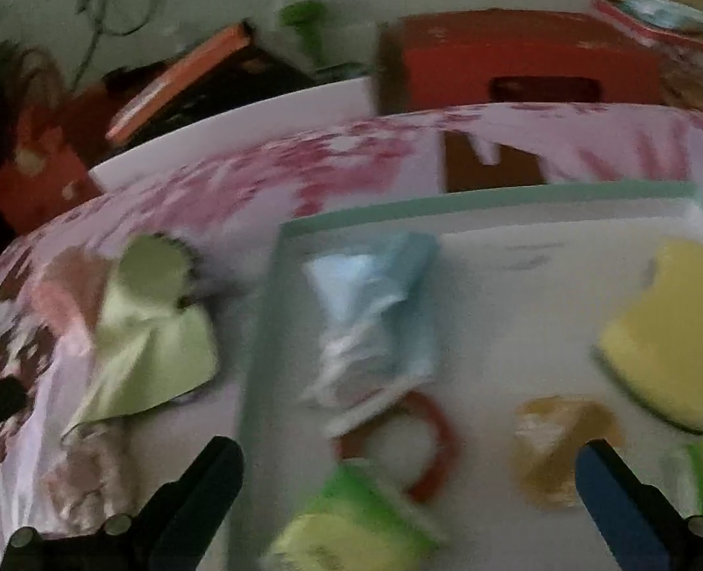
Relative to the camera, is the spot at [337, 285] nearer than the spot at [431, 474]? (yes/no) no
is the spot at [271, 189] closer than 20 cm to the camera
(yes/no) no
In this picture, how far from the camera is the spot at [487, 529]? Use cm. No need to be exact. Tell me briefly. 14 cm, roughly.
So is the spot at [159, 123] further from the camera than 24 cm, would you say? (yes/no) yes
The spot at [659, 395] — depth? Use cm. No need to be exact. Answer in a sentence. Its depth is about 13 cm.
What's the as-the-crow-flies distance from the spot at [659, 395] to the spot at [159, 123]? Use cm. No need to be exact. Tell me briefly. Around 55 cm.
depth from camera for the spot at [428, 486]
Use cm. No need to be exact. Answer in a sentence. I'd estimate 14 cm.
